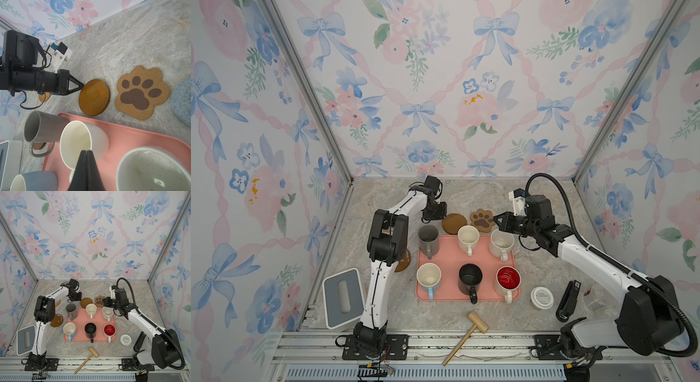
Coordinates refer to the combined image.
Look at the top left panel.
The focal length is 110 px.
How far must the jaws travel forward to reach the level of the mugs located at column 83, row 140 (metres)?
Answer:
0.135 meters
